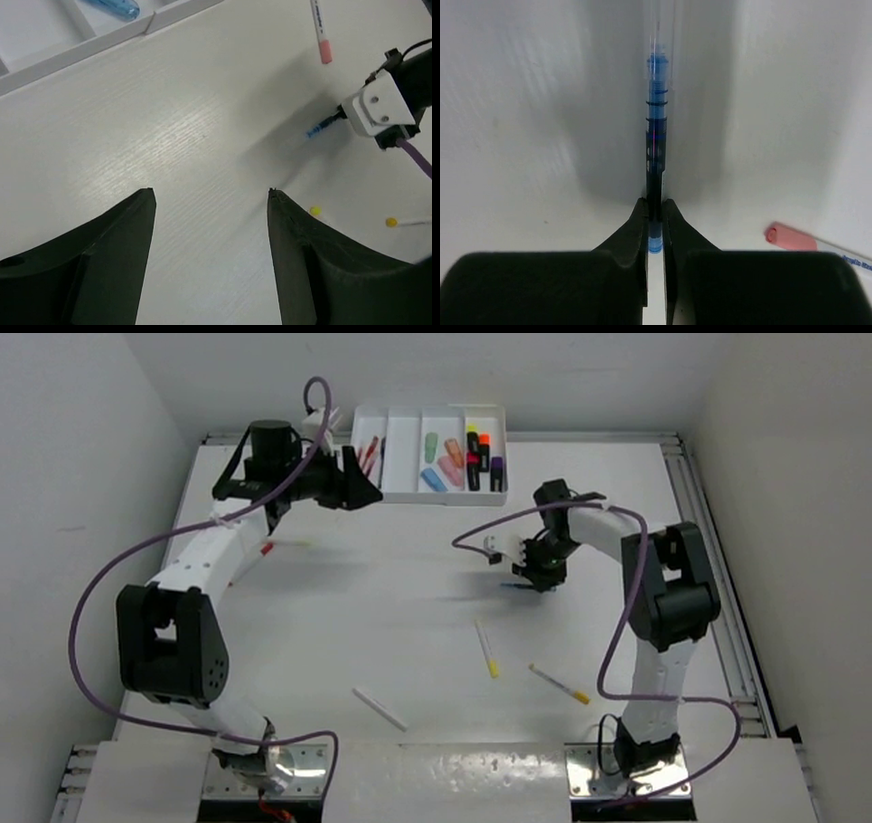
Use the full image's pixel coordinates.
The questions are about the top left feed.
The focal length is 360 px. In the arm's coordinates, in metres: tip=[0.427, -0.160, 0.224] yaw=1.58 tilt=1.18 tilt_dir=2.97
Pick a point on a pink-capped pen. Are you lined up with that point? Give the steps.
Pink-capped pen: at (319, 22)
Spot straight below the gripper: (124, 228)
Offset right in the picture ≈ 0.248 m
Offset up in the picture ≈ 0.289 m
Picture right, in the arm's axes = (cos(yaw), sin(yaw)) = (cos(1.58), sin(1.58)) = (-0.009, 1.000)
Picture up, in the arm's axes = (-sin(yaw), cos(yaw)) = (-1.000, -0.009)
Move = offset right × picture right + offset up × picture up = 0.248 × (-0.009, 1.000) + 0.289 × (-1.000, -0.009) = (-0.291, 0.245) m
Goal = tip + move = (0.427, -0.160) + (-0.291, 0.245) = (0.136, 0.085) m
Length of the move = √((-0.291)² + 0.245²) = 0.380 m
Lined up (within 0.02 m)? 0.380 ≥ 0.02, so no
